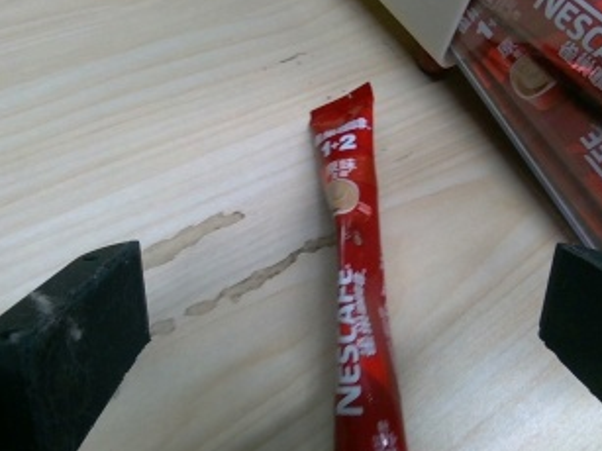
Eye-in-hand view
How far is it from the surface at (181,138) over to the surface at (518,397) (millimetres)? My estimate is 145 mm.
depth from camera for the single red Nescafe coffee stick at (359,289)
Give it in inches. 5 in or so.
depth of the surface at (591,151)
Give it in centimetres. Somewhere near 13 cm.
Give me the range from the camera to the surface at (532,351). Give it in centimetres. I'd estimate 14 cm.
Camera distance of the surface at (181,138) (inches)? It's 6 in away.
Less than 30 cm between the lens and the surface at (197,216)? Yep.
